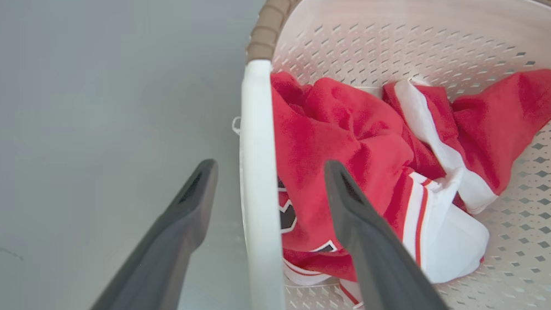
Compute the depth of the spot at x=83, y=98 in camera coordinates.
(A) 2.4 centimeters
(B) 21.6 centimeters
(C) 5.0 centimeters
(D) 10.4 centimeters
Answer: (B) 21.6 centimeters
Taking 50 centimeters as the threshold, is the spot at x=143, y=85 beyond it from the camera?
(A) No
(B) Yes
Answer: (A) No
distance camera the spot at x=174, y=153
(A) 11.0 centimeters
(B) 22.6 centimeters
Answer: (B) 22.6 centimeters
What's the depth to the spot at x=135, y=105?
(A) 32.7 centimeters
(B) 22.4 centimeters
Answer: (B) 22.4 centimeters
